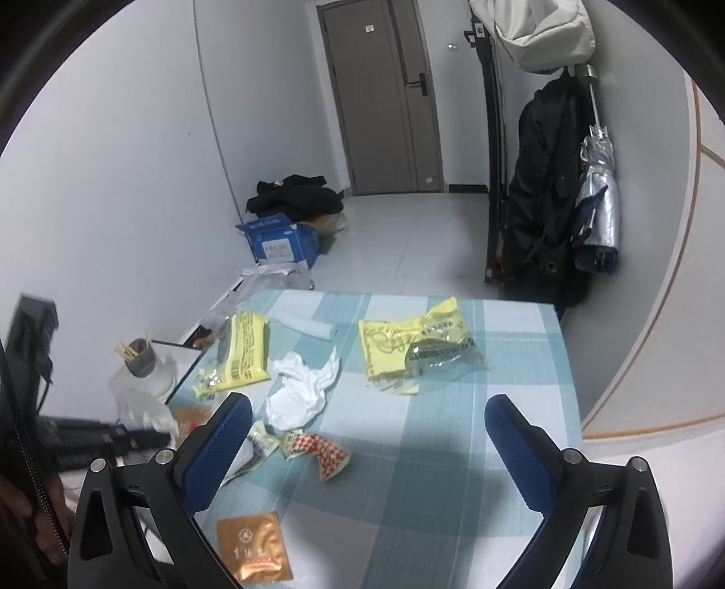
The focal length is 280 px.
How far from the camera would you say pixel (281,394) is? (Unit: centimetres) 24.2 cm
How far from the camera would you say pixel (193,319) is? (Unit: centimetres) 95.3 cm
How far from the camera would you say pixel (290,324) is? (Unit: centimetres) 33.5 cm
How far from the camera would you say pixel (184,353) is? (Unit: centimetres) 71.2 cm
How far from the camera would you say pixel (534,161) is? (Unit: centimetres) 30.6 cm
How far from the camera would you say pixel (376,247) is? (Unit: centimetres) 141.4 cm
